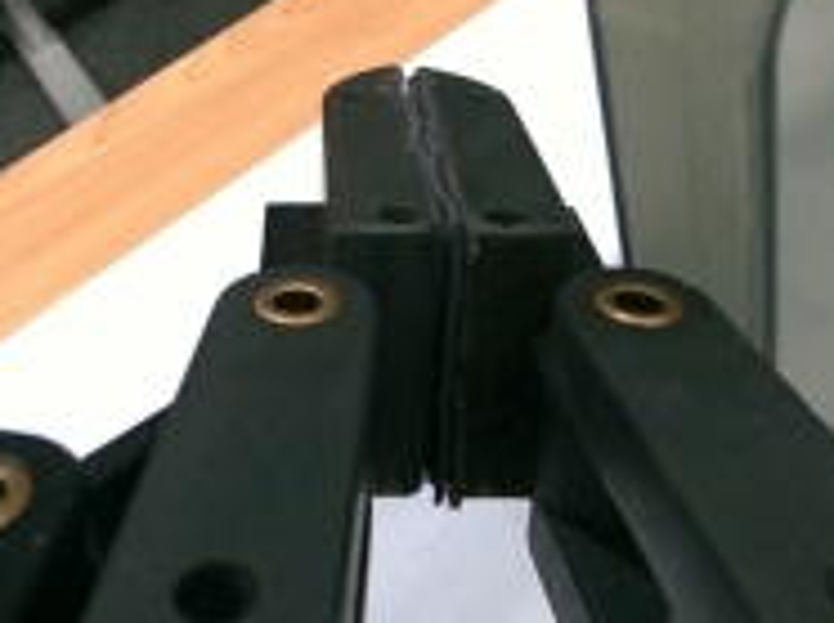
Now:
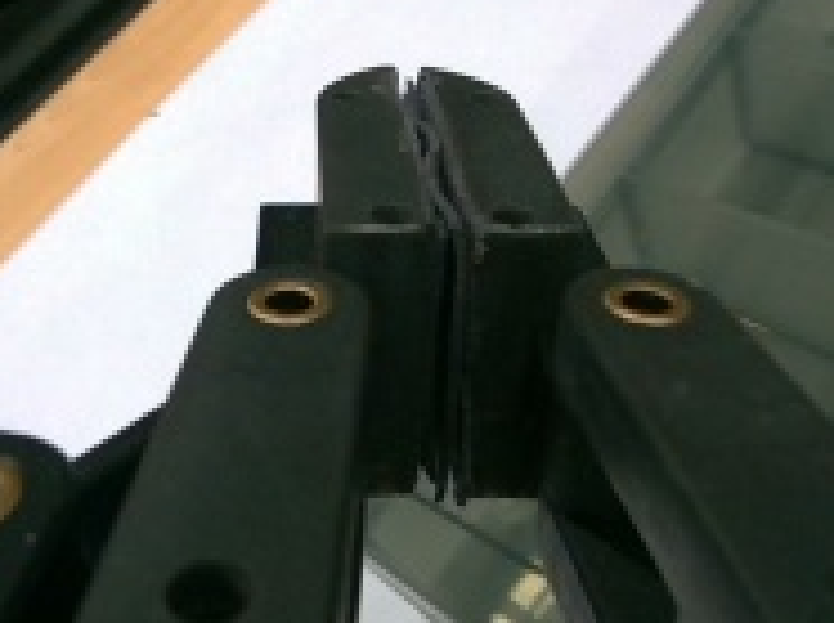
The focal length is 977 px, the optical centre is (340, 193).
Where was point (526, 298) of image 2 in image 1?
on the gripper
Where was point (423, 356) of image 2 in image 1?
on the gripper
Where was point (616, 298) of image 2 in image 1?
on the gripper
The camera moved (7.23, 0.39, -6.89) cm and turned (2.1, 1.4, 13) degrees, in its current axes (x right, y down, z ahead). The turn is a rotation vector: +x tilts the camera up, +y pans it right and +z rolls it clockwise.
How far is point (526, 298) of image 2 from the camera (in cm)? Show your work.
Same point in image 1: it moves with the camera, so can't triangulate
Estimated depth ≈ 8.6 cm
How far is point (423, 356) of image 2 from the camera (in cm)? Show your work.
Same point in image 1: it moves with the camera, so can't triangulate
Estimated depth ≈ 8.8 cm
